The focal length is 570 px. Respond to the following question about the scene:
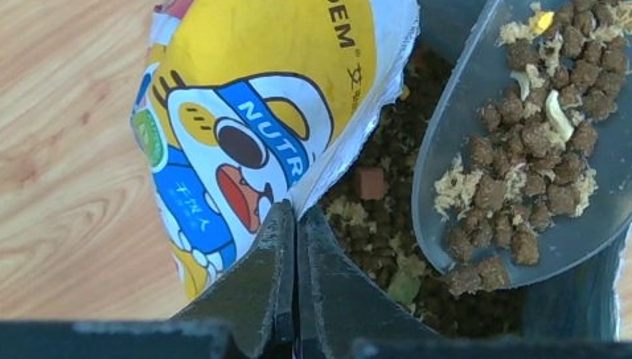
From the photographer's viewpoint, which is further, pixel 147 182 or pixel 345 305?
pixel 147 182

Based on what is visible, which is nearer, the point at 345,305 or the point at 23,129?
the point at 345,305

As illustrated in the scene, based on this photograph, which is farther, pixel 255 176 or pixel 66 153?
pixel 66 153

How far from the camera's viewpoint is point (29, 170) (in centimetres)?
45.3

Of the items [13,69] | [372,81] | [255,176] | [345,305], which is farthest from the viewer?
[13,69]

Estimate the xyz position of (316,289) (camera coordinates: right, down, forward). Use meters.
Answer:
(0.000, 0.017, 0.092)

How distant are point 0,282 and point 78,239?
0.082 meters

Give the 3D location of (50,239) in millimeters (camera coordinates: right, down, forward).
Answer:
(-215, 48, 460)

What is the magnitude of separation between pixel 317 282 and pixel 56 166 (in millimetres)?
413

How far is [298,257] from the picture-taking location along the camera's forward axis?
10.7 centimetres

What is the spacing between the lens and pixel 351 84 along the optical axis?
16.0 centimetres

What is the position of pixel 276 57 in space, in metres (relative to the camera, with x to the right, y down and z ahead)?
(-0.012, -0.037, 0.171)

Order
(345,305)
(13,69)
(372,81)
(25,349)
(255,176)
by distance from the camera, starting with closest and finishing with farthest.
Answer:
(25,349) → (345,305) → (372,81) → (255,176) → (13,69)

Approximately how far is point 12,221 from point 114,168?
101 mm

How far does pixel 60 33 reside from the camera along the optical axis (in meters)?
0.434

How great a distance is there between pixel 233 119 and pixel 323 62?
0.119 feet

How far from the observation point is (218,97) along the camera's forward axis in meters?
0.182

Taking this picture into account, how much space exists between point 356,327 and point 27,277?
0.465 m

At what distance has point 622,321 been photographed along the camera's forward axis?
41.8cm

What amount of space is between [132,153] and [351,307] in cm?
38.8

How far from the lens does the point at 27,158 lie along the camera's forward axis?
0.452m

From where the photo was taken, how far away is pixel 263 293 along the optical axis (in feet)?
0.292

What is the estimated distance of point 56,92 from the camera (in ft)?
1.447
